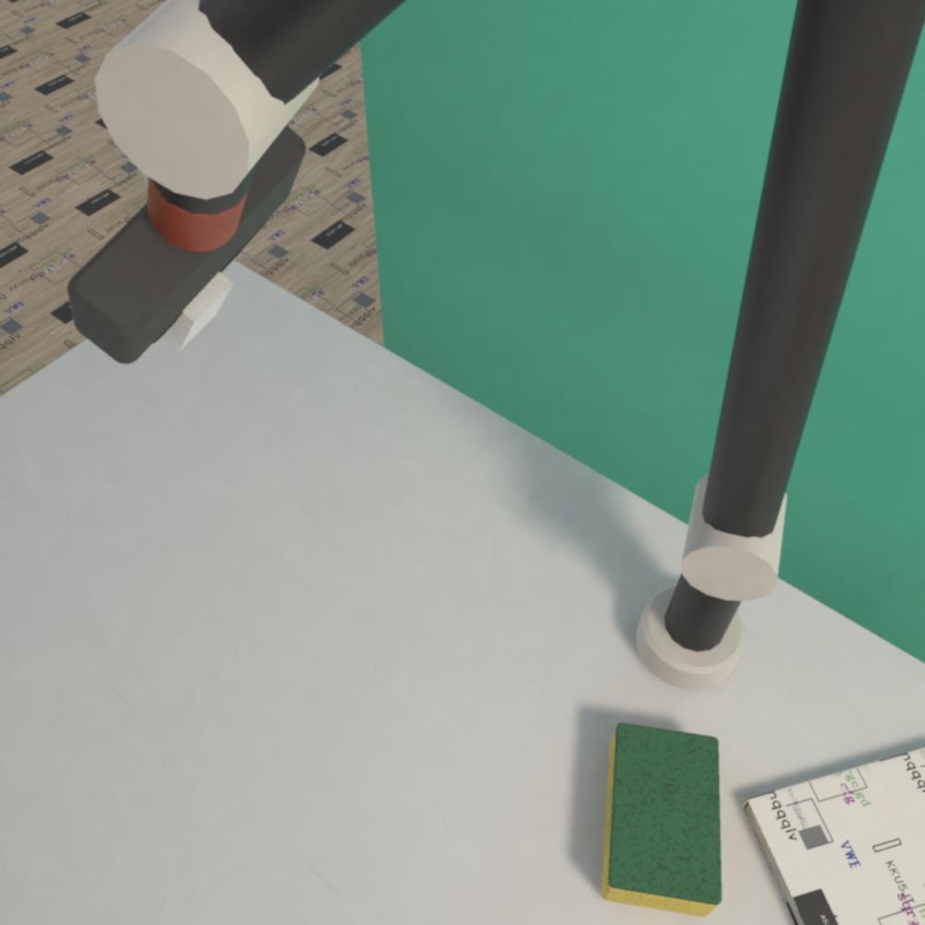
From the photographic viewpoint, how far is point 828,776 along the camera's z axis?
2.034 feet

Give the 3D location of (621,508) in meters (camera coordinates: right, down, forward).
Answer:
(0.137, 0.039, 0.776)

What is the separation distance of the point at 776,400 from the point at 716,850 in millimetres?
299

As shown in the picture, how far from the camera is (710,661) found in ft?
2.13

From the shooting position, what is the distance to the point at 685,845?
56.7cm

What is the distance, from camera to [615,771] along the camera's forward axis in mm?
596

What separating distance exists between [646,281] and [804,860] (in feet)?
1.96

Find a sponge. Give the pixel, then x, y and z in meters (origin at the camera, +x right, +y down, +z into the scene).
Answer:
[662, 820], at (0.128, 0.229, 0.576)

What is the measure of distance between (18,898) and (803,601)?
1.972 feet

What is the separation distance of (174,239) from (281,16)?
0.16 metres

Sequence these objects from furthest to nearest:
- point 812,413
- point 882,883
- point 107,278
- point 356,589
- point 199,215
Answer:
point 812,413 → point 356,589 → point 882,883 → point 107,278 → point 199,215

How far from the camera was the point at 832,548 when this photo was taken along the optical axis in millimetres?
1049

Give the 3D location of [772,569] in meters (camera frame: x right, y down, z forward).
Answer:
(0.185, 0.064, 0.537)

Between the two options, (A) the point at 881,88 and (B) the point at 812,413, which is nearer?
(A) the point at 881,88

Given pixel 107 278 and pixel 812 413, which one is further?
pixel 812 413

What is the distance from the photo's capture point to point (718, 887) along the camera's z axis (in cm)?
55.2

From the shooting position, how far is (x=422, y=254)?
1186 mm

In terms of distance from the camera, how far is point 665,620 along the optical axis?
0.67m
